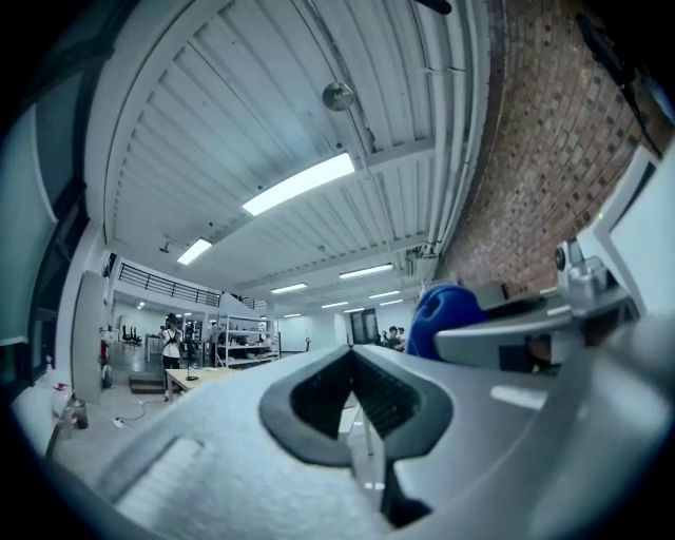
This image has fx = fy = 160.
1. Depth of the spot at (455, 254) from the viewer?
2313 mm.
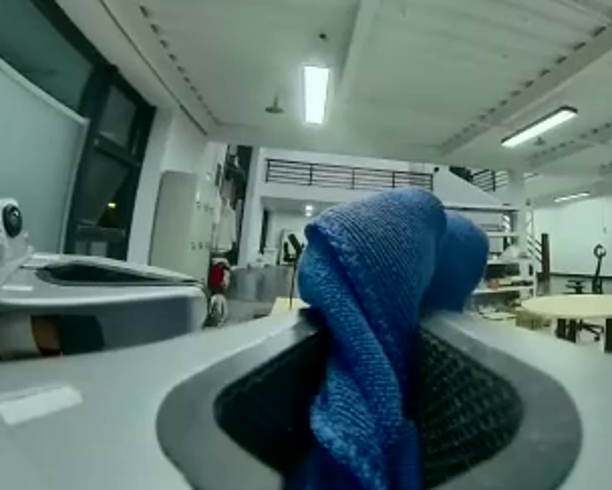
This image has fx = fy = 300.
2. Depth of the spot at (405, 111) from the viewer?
3144 mm.
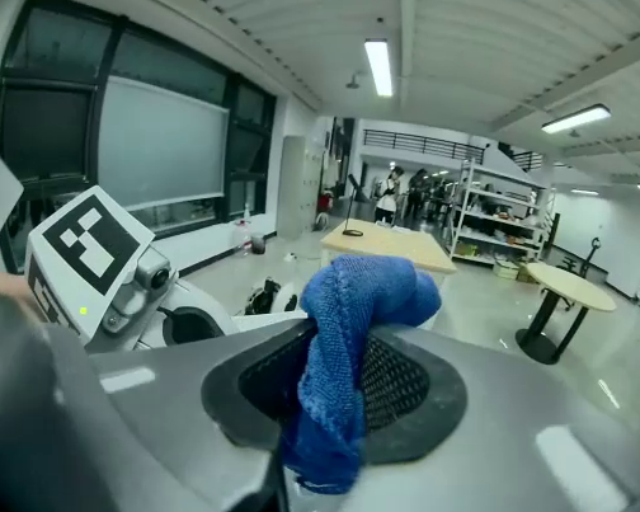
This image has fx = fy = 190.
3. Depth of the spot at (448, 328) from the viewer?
1622 mm.
